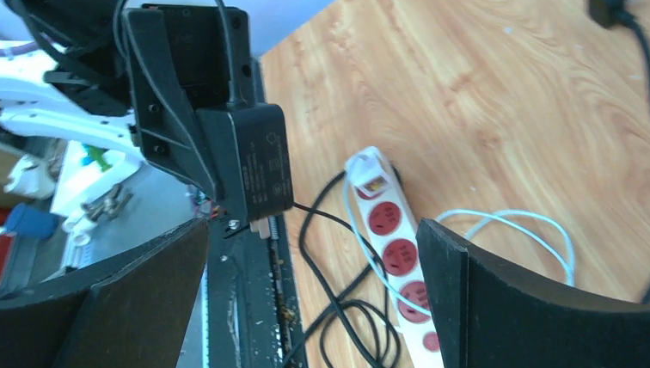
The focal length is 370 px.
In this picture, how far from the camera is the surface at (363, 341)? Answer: 38.2 cm.
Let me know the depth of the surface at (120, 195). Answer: 77.5 cm.
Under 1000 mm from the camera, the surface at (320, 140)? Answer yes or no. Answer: Yes.
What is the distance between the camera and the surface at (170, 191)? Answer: 69.6 cm.
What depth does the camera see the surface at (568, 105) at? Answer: 36.0 cm.
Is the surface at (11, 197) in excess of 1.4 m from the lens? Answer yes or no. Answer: Yes.
